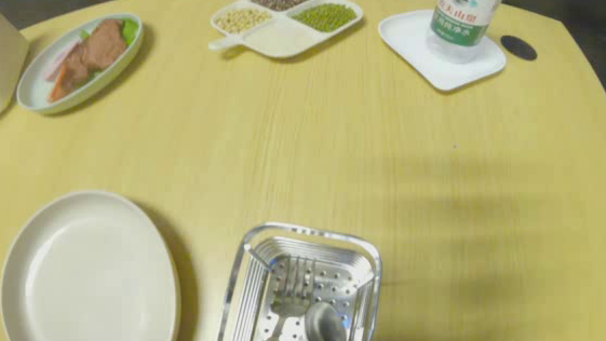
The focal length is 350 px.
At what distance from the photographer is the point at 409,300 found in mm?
261

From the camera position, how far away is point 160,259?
0.273m

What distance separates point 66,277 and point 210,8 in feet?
1.557

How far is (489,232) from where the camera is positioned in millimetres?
282

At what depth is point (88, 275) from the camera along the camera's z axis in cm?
28.0

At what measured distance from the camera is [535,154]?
1.044ft

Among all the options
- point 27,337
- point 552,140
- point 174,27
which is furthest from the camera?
point 174,27

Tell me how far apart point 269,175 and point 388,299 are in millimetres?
166

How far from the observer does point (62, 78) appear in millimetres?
391

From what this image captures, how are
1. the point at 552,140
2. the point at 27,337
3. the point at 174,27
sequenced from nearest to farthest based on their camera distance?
the point at 27,337 < the point at 552,140 < the point at 174,27

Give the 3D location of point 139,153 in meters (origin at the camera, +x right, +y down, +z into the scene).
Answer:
(-0.176, -0.027, 0.358)

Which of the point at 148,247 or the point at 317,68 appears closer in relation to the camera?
the point at 148,247

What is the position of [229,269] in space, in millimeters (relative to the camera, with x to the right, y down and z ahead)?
(-64, 95, 288)

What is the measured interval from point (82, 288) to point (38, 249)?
0.078 m

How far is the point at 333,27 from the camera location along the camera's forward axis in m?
0.416

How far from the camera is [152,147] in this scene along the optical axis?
361 millimetres

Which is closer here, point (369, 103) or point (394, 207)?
point (394, 207)

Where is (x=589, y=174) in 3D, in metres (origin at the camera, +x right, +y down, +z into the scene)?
(0.317, -0.014, 0.303)

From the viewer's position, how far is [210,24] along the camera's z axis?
471 mm

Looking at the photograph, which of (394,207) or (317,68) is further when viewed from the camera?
(317,68)

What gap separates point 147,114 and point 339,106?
0.220 metres

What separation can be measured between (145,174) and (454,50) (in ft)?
1.224

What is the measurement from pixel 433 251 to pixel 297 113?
0.673ft
